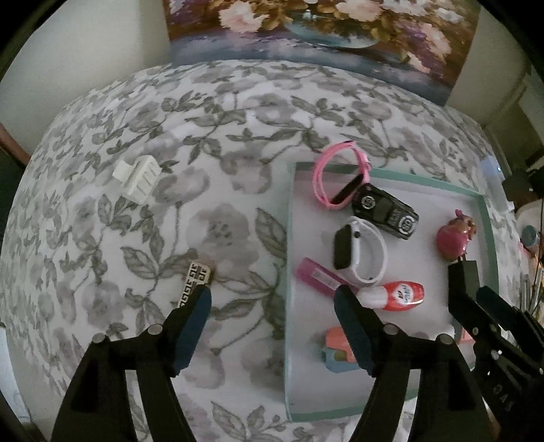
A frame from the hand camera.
1. Determine whether the point at column 361, row 286 is positioned at a distance of less than 8.8 cm from the camera.
No
2. Determine whether the point at column 411, row 84 is positioned at a distance of less than 60 cm from the camera.
Yes
3. Determine whether the point at column 361, row 240 is positioned at a distance of less than 8 cm from the camera.
No
4. Determine whether the point at column 221, row 58 is positioned at a distance of less than 10 cm from the camera.
No
5. Determine whether the point at column 417, row 296 is positioned at a distance of less than 7 cm from the camera.
No
